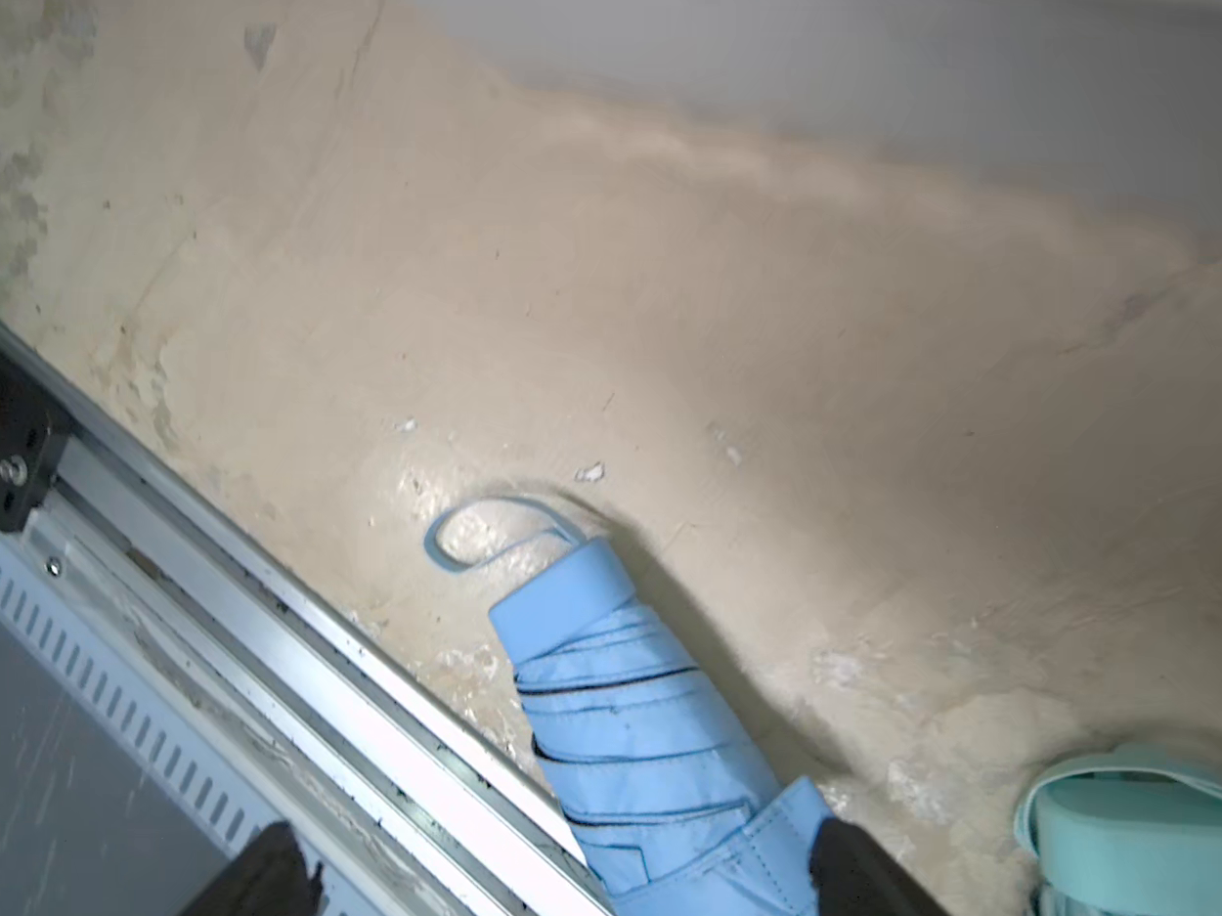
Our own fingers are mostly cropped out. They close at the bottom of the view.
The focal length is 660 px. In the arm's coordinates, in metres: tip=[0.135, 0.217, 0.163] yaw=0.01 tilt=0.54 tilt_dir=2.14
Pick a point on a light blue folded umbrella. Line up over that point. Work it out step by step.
Light blue folded umbrella: pixel (650, 774)
Going straight down, the gripper lands at: (682, 659)
Error right in the picture ≈ -0.008 m
Error up in the picture ≈ -0.032 m
Picture right, in the arm's axes = (cos(yaw), sin(yaw)) = (cos(0.01), sin(0.01)) = (1.000, 0.010)
Picture up, in the arm's axes = (-sin(yaw), cos(yaw)) = (-0.010, 1.000)
Move = error right × picture right + error up × picture up = -0.008 × (1.000, 0.010) + (-0.032) × (-0.010, 1.000) = (-0.008, -0.032) m
Goal = tip + move = (0.135, 0.217) + (-0.008, -0.032) = (0.127, 0.185) m
Distance to move = √((-0.008)² + (-0.032)²) = 0.033 m
Lined up already (within 0.02 m)? 0.033 ≥ 0.02, so no
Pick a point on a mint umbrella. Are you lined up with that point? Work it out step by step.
Mint umbrella: pixel (1158, 887)
Going straight down, the gripper lands at: (682, 659)
Error right in the picture ≈ 0.126 m
Error up in the picture ≈ -0.045 m
Picture right, in the arm's axes = (cos(yaw), sin(yaw)) = (cos(0.01), sin(0.01)) = (1.000, 0.010)
Picture up, in the arm's axes = (-sin(yaw), cos(yaw)) = (-0.010, 1.000)
Move = error right × picture right + error up × picture up = 0.126 × (1.000, 0.010) + (-0.045) × (-0.010, 1.000) = (0.126, -0.044) m
Goal = tip + move = (0.135, 0.217) + (0.126, -0.044) = (0.261, 0.173) m
Distance to move = √(0.126² + (-0.044)²) = 0.133 m
Lined up (within 0.02 m)? 0.133 ≥ 0.02, so no
